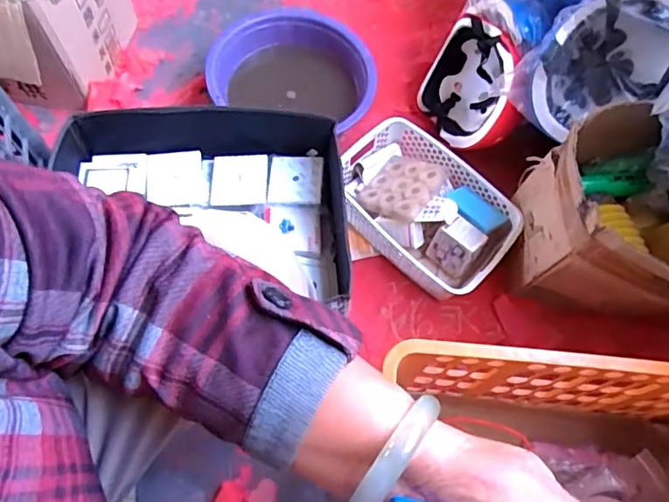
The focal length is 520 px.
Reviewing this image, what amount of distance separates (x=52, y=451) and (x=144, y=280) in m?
0.097

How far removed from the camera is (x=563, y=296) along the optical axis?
82.9 cm

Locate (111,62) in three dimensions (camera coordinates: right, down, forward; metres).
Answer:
(-0.434, -0.367, 1.018)

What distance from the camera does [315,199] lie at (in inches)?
32.77

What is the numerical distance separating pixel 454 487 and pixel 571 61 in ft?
2.505

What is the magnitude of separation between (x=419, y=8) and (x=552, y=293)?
0.717 m

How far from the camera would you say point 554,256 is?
73.2 centimetres

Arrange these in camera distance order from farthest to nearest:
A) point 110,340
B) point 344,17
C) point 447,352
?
point 344,17 → point 447,352 → point 110,340

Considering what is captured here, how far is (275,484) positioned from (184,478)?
130 millimetres

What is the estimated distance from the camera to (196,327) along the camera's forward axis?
27.8 cm

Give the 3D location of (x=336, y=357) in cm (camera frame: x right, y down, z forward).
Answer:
(0.1, 5.6, 27.6)

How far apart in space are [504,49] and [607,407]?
0.562 meters

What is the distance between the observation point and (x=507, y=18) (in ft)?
2.812

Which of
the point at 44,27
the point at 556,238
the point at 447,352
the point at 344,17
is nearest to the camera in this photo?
the point at 447,352

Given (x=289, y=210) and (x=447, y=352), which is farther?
(x=289, y=210)

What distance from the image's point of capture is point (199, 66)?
3.504 ft

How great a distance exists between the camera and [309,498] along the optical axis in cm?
75.9

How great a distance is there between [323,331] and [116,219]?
12.8cm

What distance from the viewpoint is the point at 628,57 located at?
819 mm

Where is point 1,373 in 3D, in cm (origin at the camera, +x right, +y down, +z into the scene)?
(-15.7, 5.8, 24.6)

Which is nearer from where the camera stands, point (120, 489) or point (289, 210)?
point (120, 489)

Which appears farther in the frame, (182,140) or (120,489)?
(182,140)

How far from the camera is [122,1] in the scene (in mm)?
1050
